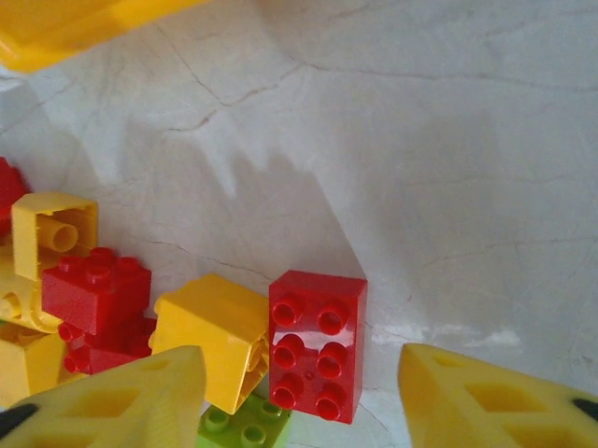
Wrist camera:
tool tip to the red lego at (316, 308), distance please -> Roughly 3.1 centimeters
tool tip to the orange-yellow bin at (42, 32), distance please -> Roughly 13.5 centimeters
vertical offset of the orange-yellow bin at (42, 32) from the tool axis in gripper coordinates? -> Up by 7.7 centimeters
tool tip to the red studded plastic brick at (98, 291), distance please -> Roughly 9.7 centimeters
